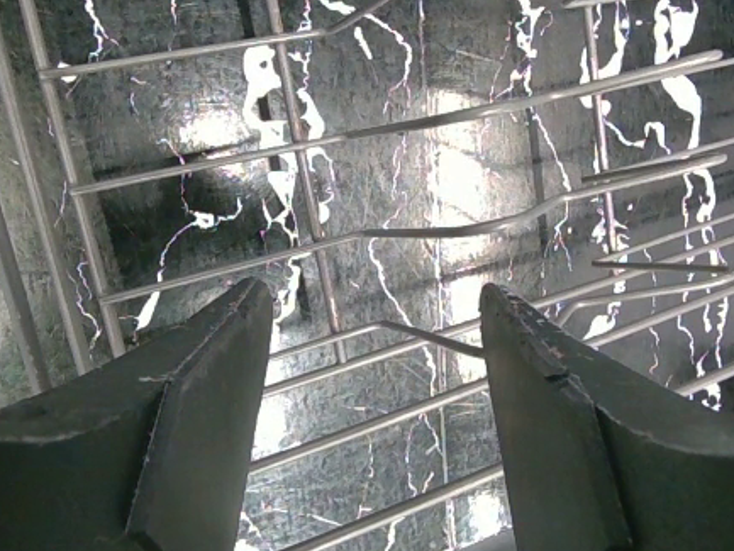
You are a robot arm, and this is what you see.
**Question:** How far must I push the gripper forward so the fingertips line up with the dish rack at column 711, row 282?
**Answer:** 8.8 cm

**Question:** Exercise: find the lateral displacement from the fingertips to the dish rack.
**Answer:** Right 14.8 cm

